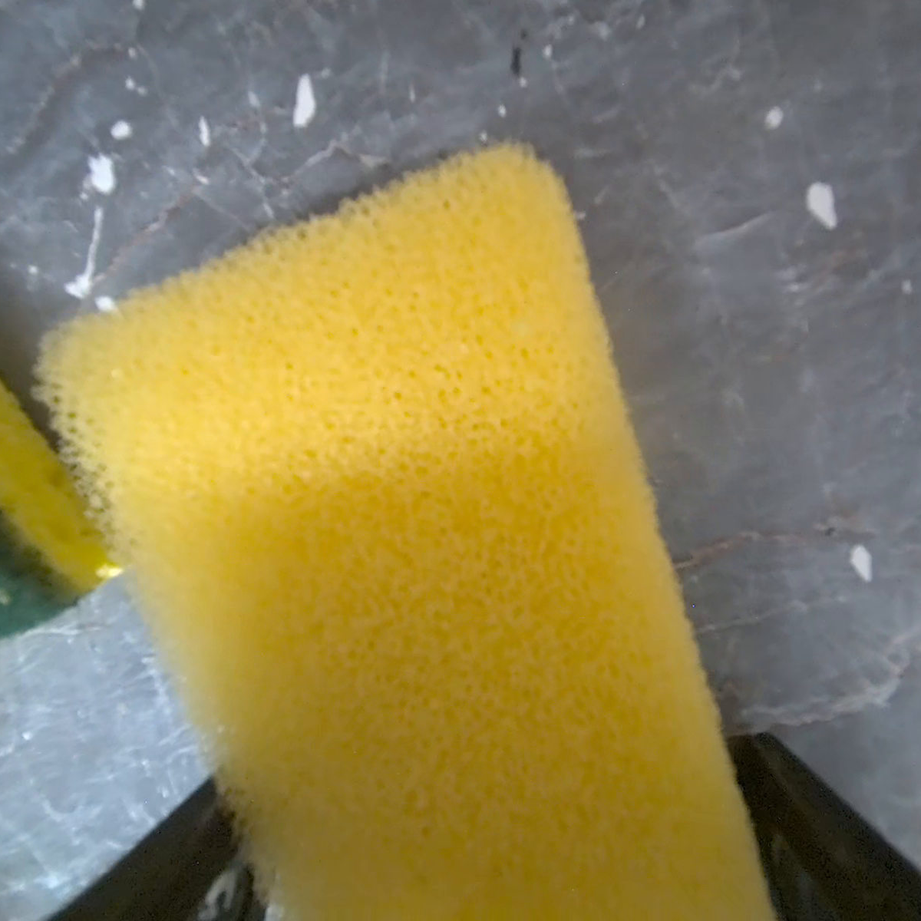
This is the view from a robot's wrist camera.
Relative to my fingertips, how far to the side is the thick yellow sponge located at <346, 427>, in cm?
Left: 2.9 cm.

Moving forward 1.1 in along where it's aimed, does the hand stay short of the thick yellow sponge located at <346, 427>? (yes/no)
No.

